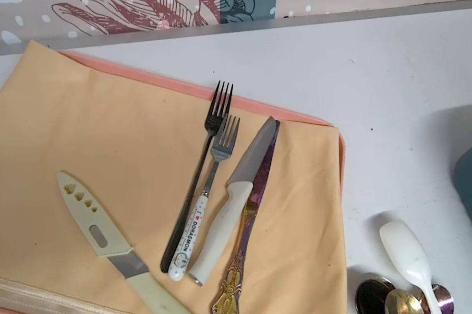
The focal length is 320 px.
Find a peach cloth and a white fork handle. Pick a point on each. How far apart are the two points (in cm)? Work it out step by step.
Peach cloth: pixel (112, 129), depth ~ 36.3 cm
White fork handle: pixel (186, 245), depth ~ 31.0 cm
Offset in the image plane ~ 14.5 cm
Depth offset = 36.3 - 31.0 = 5.3 cm
Total distance = sqrt(offset in the image plane**2 + depth offset**2) = sqrt(14.5**2 + 5.3**2) = 15.4 cm
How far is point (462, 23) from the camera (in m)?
0.525
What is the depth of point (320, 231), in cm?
33.1
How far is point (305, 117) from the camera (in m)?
0.390
